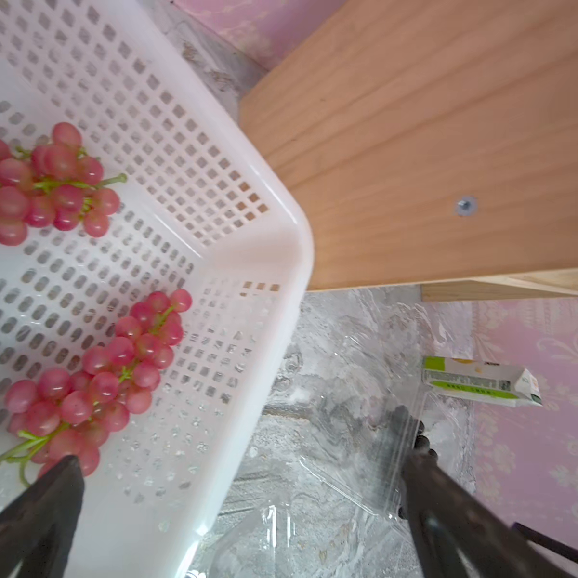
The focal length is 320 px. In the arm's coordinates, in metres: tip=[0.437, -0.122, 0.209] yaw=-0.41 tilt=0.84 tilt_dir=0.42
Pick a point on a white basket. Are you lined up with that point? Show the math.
White basket: pixel (7, 67)
Spot straight below the gripper: (108, 389)
Error right in the picture ≈ -0.066 m
Error up in the picture ≈ 0.202 m
Picture right, in the arm's axes = (cos(yaw), sin(yaw)) = (cos(-0.41), sin(-0.41)) = (0.917, -0.399)
Picture up, in the arm's axes = (-sin(yaw), cos(yaw)) = (0.399, 0.917)
Move = error right × picture right + error up × picture up = -0.066 × (0.917, -0.399) + 0.202 × (0.399, 0.917) = (0.020, 0.212) m
Target = tip + move = (0.437, -0.122) + (0.020, 0.212) = (0.457, 0.090) m
Length of the move = √(0.020² + 0.212²) = 0.213 m
Lined up (within 0.02 m)? 0.213 ≥ 0.02, so no
